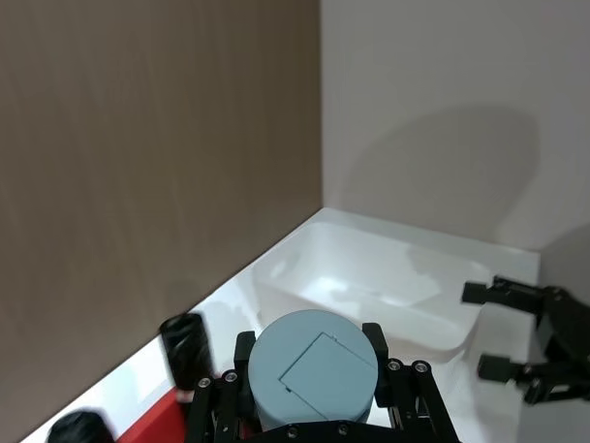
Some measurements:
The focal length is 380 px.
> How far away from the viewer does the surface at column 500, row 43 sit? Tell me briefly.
Looks like 646 mm.
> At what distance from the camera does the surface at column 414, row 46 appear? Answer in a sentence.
It's about 716 mm away.
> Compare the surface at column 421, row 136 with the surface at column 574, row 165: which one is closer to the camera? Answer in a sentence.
The surface at column 574, row 165 is closer.
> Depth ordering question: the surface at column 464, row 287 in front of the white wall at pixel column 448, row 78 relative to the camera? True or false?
true
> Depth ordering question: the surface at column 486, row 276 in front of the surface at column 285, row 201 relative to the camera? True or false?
true
